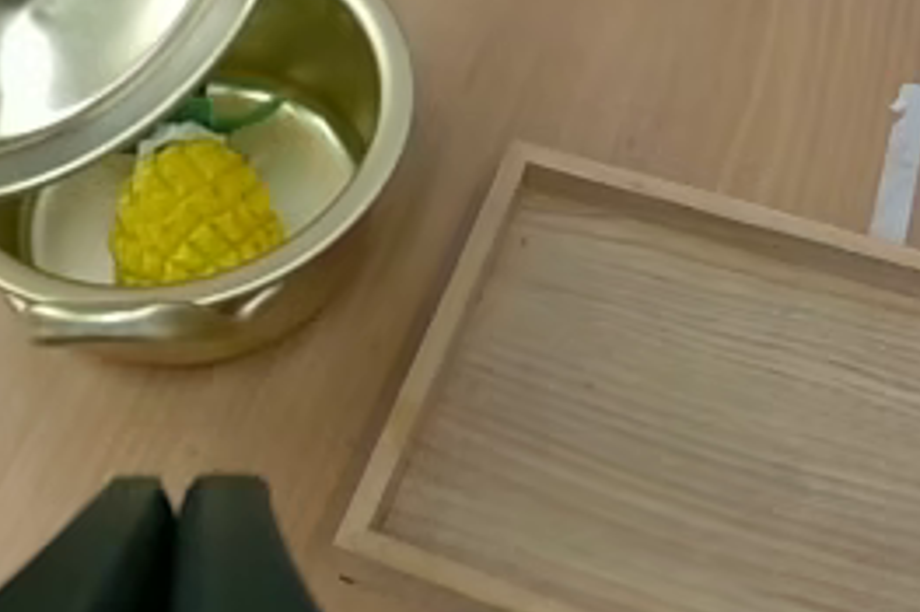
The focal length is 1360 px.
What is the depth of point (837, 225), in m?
0.472
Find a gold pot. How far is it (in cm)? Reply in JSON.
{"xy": [320, 103], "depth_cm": 50.8}
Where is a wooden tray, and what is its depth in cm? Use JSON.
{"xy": [746, 473], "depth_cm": 41.1}
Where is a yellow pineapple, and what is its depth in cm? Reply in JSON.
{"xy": [194, 208], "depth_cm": 43.0}
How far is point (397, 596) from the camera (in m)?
0.406
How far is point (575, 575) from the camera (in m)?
0.397
